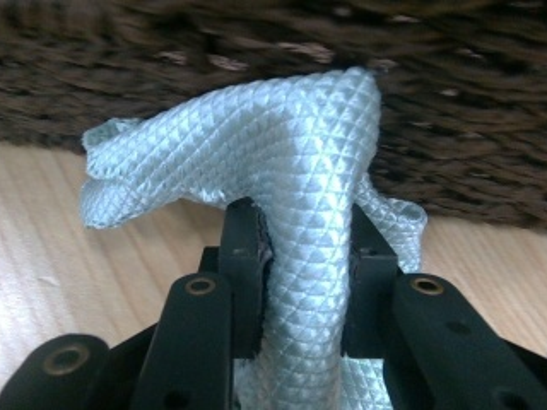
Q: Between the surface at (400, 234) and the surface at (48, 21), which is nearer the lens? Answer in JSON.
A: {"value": "surface at (48, 21)"}
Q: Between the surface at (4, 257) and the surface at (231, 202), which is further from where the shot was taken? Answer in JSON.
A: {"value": "surface at (4, 257)"}
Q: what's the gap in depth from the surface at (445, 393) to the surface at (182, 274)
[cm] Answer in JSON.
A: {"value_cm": 6.6}
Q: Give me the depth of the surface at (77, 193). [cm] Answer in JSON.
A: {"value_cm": 12.0}
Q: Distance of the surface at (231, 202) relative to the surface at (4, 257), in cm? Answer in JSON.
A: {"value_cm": 8.0}
